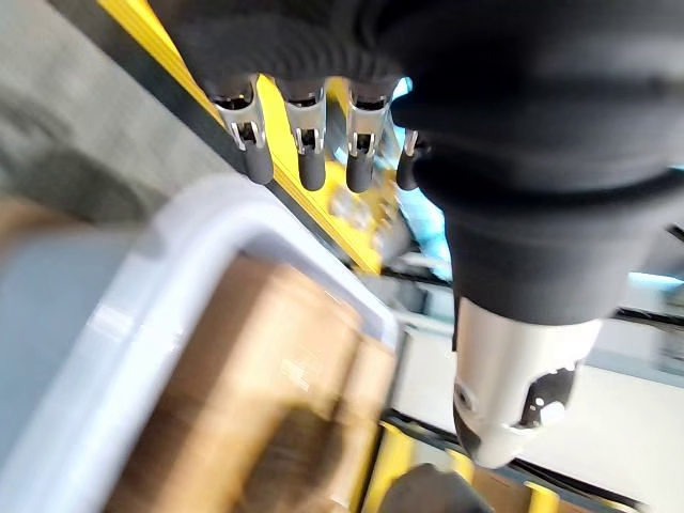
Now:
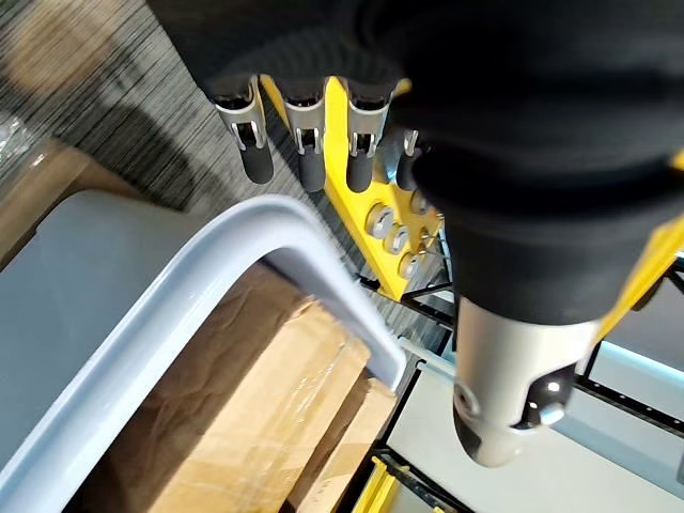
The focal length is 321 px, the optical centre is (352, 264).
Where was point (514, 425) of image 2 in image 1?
on the gripper
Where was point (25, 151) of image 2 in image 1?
out of view
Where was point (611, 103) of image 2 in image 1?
on the gripper
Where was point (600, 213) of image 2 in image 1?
on the gripper
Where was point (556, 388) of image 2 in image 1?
on the gripper
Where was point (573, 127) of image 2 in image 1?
on the gripper
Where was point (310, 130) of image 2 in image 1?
on the gripper
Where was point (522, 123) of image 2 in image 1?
on the gripper
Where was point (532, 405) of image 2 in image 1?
on the gripper
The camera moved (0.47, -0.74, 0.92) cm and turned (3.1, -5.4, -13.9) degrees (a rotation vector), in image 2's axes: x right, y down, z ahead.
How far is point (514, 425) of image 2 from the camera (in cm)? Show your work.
Match in image 1: it moves with the camera, so can't triangulate
Depth by eye ≈ 10.1 cm
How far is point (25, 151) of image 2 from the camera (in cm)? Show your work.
Match in image 1: out of view, so can't triangulate
Depth by eye ≈ 37.9 cm
